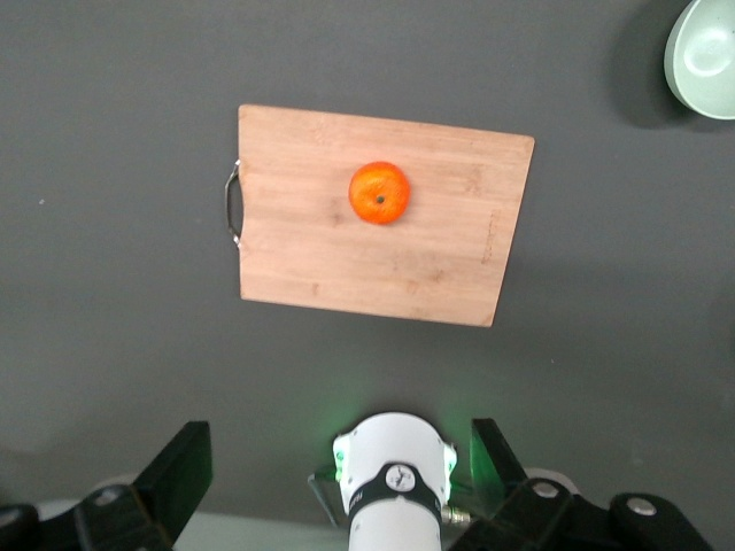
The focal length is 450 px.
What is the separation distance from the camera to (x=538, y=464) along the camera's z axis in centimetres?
67.6

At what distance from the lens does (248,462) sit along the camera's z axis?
2.286ft

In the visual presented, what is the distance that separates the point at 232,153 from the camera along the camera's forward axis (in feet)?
1.709

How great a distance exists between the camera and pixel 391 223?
1.746 feet

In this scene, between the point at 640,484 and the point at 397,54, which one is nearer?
the point at 397,54

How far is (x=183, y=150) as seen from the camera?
523 mm

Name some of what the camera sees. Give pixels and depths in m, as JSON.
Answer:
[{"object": "orange", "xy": [379, 193], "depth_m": 0.463}, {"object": "board", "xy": [311, 247], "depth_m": 0.550}]

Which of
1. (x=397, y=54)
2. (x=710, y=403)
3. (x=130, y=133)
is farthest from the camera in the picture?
(x=710, y=403)

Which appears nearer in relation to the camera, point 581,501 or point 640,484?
point 581,501

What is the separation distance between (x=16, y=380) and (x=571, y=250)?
2.640ft

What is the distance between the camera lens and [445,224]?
0.529 meters

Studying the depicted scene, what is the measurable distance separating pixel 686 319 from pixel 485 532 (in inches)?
24.80

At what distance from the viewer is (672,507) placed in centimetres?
9.6

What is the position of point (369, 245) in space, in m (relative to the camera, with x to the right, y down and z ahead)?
(-0.002, -0.043, 0.544)

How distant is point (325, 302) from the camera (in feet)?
1.899

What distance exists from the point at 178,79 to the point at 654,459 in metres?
0.828

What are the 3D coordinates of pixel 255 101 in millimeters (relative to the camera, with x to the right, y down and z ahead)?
(-130, -201, 499)

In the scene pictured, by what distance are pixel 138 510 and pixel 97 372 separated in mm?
653
